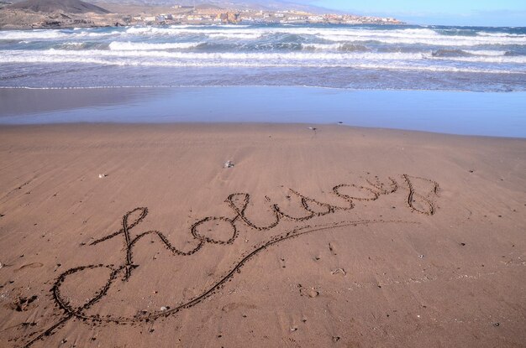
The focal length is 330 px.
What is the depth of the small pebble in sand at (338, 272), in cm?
328.7
